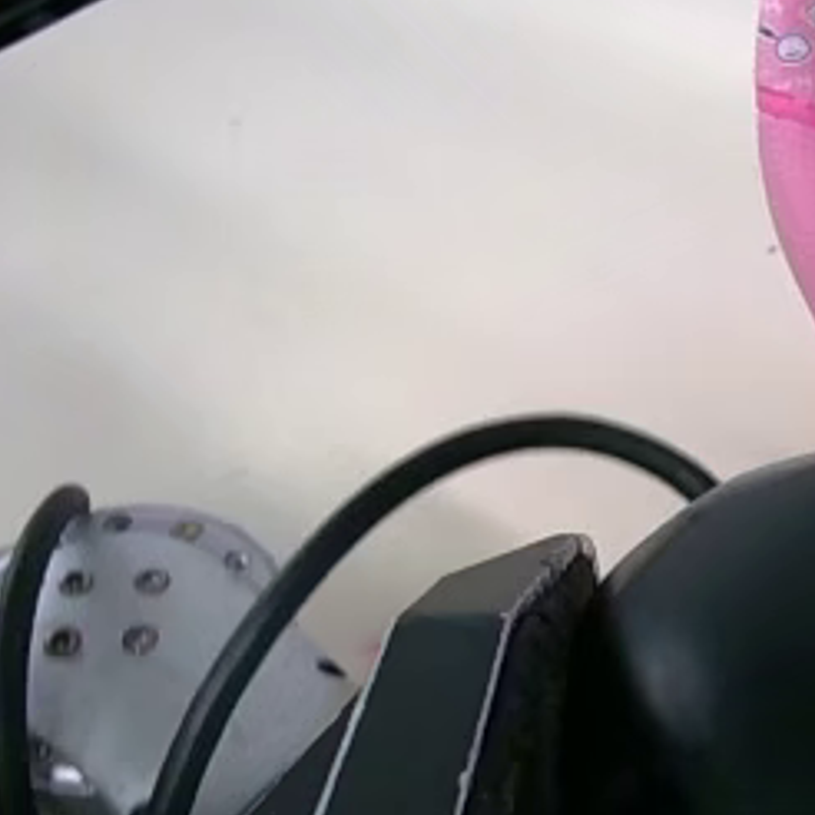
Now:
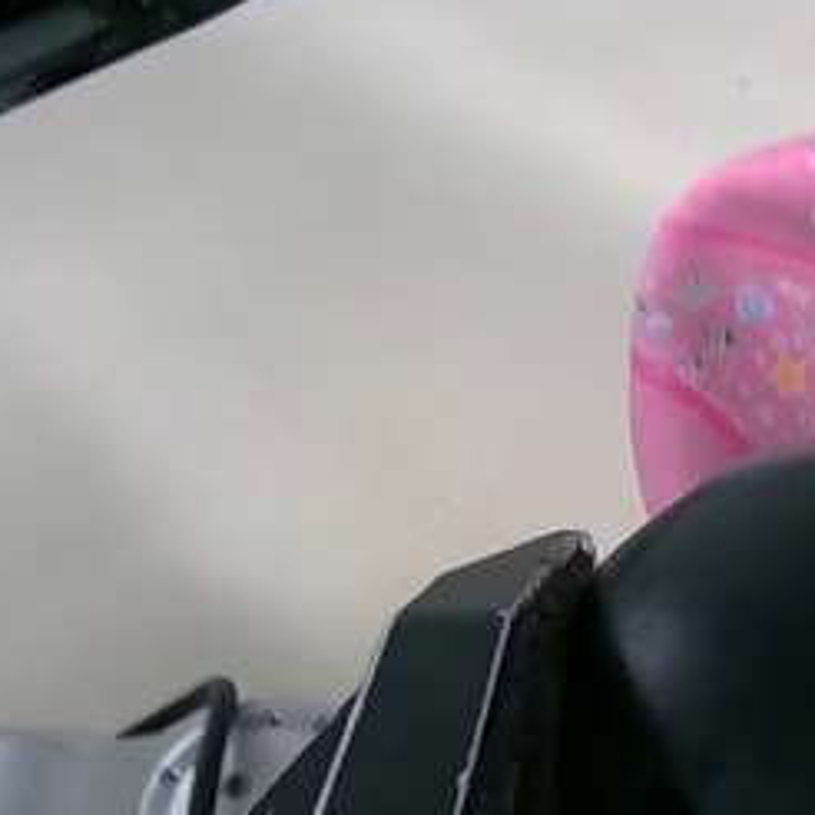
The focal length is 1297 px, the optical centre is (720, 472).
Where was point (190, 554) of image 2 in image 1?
[229, 452]
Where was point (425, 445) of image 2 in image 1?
[487, 313]
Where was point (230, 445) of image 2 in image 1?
[262, 339]
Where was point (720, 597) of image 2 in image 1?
on the gripper
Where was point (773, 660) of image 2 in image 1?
on the gripper
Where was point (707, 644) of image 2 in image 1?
on the gripper
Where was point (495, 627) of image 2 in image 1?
on the gripper
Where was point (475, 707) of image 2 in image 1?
on the gripper
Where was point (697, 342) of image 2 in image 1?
out of view
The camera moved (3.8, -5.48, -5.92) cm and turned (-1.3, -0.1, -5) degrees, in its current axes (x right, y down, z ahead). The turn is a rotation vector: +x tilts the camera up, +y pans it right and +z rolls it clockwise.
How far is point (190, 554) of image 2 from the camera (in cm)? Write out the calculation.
In image 1: (229, 452)
Lens distortion: small
Without the rotation = (229, 452) rotated by (1.3, 0.1, 5) degrees = (236, 380)
Parallax in y = 380 - 554 = -174 px
Pixels from centre = 380 - 472 = -92 px
Depth = (focal length * move down - pixels from centre * move ahead) / parallax = (1297 * (-5.48) - (-92) * (-5.92)) / (-174) = (-7107.56 - 544.64) / (-174) = -7652.2 / (-174) = 44.0 cm
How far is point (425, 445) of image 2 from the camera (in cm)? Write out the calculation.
In image 1: (487, 313)
Lens distortion: small
Without the rotation = (487, 313) rotated by (1.3, 0.1, 5) degrees = (505, 263)
Parallax in y = 263 - 445 = -182 px
Pixels from centre = 263 - 472 = -209 px
Depth = (focal length * move down - pixels from centre * move ahead) / parallax = (1297 * (-5.48) - (-209) * (-5.92)) / (-182) = (-7107.56 - 1237.28) / (-182) = -8344.84 / (-182) = 45.9 cm
